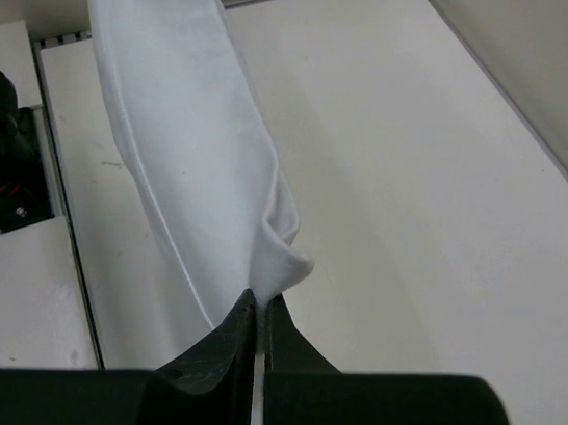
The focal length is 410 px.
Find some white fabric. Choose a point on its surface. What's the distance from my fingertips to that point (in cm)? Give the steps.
Where the fingertips would meet: at (263, 298), depth ≈ 14.9 cm
White fabric: at (192, 140), depth ≈ 20.7 cm
Ahead = object depth - fingertip depth = 20.7 - 14.9 = 5.8 cm
Right of the fingertips ≈ -3.8 cm
Down from the fingertips ≈ -7.3 cm
Distance = √(ahead² + right² + down²) = √(5.8² + (-3.8)² + (-7.3)²) = 10.1 cm
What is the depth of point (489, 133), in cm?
64.9
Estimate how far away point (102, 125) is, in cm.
61.2
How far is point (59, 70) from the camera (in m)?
0.654
